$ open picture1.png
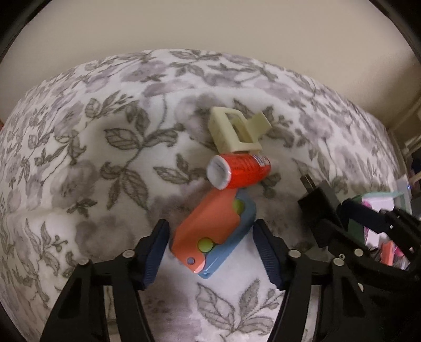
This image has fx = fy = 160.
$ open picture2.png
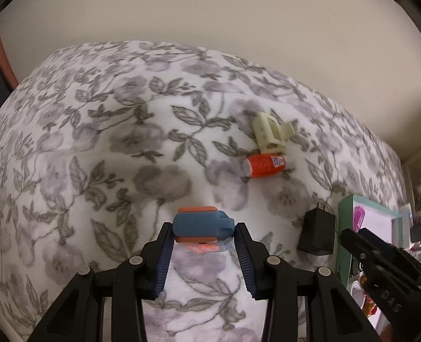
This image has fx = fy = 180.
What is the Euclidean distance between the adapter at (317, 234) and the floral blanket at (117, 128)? Best guess: 28.6 cm.
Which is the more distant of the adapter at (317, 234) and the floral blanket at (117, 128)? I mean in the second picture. The floral blanket.
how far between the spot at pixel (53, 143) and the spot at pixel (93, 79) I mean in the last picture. 15.5 cm
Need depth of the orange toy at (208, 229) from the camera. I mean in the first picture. That's 10.6 cm.
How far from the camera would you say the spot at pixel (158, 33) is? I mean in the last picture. 33.1 cm.
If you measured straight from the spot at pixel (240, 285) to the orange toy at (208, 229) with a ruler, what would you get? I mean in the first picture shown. Looks like 5.7 cm.
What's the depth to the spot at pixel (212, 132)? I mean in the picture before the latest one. Looks like 14.8 cm.
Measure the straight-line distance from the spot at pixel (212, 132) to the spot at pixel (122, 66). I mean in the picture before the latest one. Around 22.6 cm.
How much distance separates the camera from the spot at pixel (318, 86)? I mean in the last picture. Approximately 33.4 cm.
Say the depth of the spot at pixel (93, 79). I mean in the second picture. Roughly 26.1 cm.
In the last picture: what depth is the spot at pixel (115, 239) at About 15.8 cm from the camera.
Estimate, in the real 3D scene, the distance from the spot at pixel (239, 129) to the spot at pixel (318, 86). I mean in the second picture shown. Close to 28.3 cm.
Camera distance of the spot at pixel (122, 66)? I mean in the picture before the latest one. Roughly 20.0 cm from the viewpoint.
